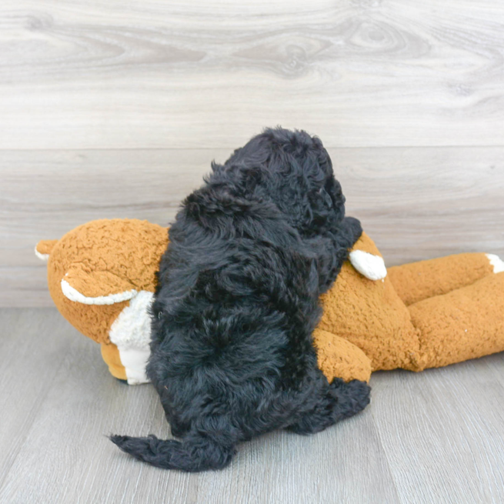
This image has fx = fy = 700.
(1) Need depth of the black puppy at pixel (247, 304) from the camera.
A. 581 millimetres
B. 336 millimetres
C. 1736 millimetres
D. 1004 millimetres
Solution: A
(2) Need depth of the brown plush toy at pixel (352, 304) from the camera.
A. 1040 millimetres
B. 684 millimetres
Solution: B
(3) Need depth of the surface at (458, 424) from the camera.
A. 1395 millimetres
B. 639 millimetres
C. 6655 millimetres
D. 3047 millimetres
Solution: B
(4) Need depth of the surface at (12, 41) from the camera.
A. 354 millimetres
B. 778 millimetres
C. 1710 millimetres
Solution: B
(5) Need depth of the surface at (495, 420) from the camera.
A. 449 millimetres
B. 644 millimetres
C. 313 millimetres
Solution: B
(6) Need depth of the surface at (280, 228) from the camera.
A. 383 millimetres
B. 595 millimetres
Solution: B
